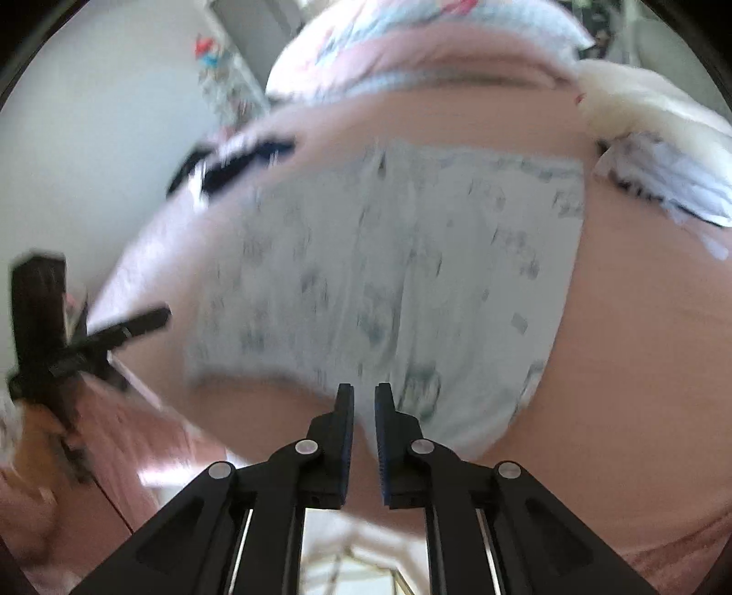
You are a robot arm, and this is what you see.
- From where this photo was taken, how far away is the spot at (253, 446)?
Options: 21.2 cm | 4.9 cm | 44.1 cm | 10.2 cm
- 21.2 cm
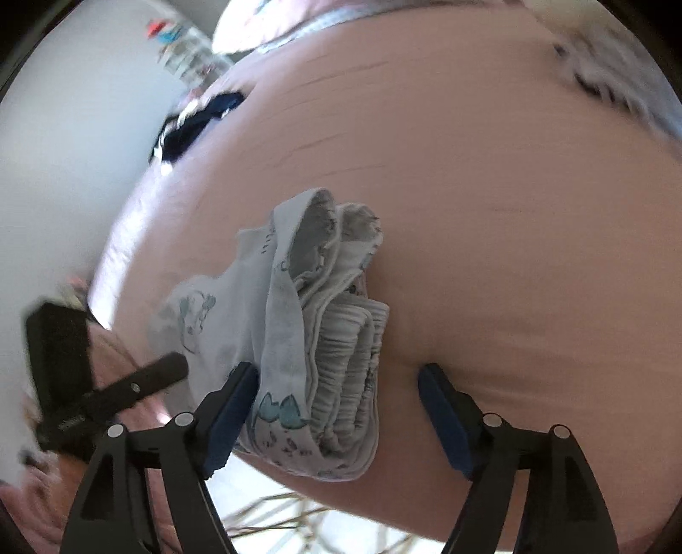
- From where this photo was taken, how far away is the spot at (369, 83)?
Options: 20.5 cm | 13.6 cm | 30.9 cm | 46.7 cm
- 20.5 cm
